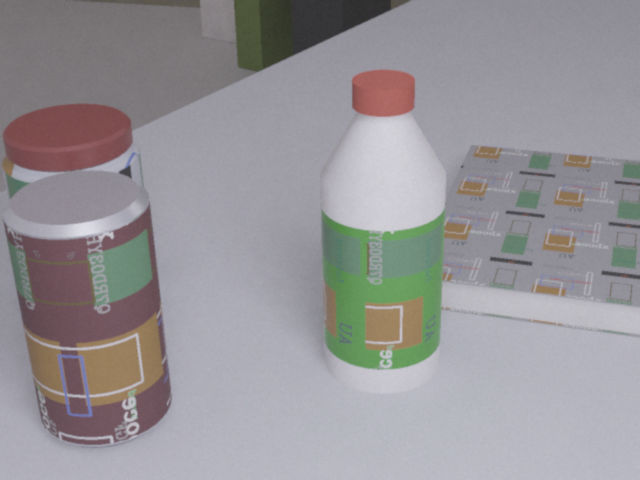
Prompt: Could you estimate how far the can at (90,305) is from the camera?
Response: Around 0.457 metres.

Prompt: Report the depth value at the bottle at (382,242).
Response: Looks like 0.490 metres.

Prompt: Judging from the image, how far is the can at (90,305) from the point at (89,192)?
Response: Approximately 0.053 metres.

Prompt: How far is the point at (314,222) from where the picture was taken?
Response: The point at (314,222) sits about 0.707 metres away.

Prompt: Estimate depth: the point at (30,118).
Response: About 0.607 metres from the camera.

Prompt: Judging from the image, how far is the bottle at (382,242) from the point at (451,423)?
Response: Estimated: 0.099 metres.

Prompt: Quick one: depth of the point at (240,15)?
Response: It's 3.068 metres away.

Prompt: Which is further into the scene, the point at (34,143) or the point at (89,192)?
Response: The point at (34,143) is more distant.

